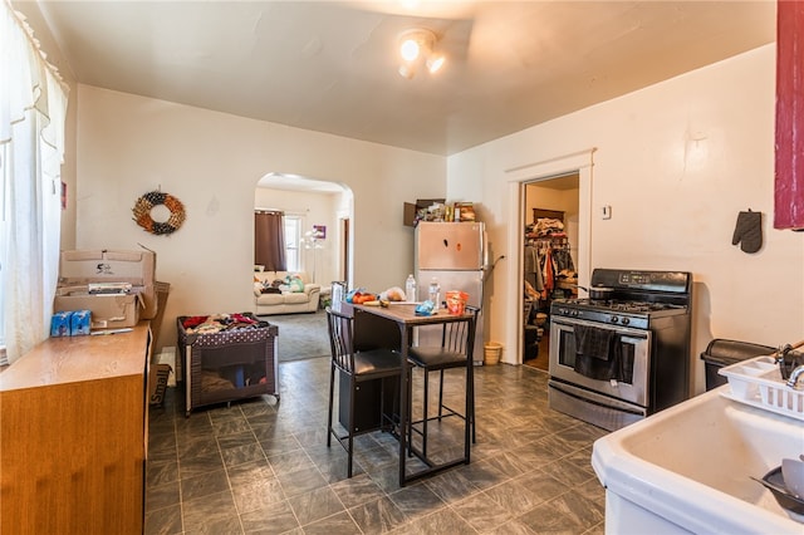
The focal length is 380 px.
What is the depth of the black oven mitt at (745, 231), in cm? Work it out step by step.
Edges: (748, 208), (748, 254)
Actual size ≈ 31.5 cm
Size in pixels = 254 − 208 = 46 px
Depth = focal length × actual size ÷ size in pixels = 380 × 31.5 ÷ 46 = 260.2 cm
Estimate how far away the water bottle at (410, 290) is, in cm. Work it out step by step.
Edges: (410, 273), (410, 302)
Actual size ≈ 20.2 cm
Size in pixels = 302 − 273 = 29 px
Depth = focal length × actual size ÷ size in pixels = 380 × 20.2 ÷ 29 = 264.7 cm
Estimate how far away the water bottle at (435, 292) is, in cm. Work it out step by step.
Edges: (434, 277), (434, 312)
Actual size ≈ 22.1 cm
Size in pixels = 312 − 277 = 35 px
Depth = focal length × actual size ÷ size in pixels = 380 × 22.1 ÷ 35 = 239.9 cm
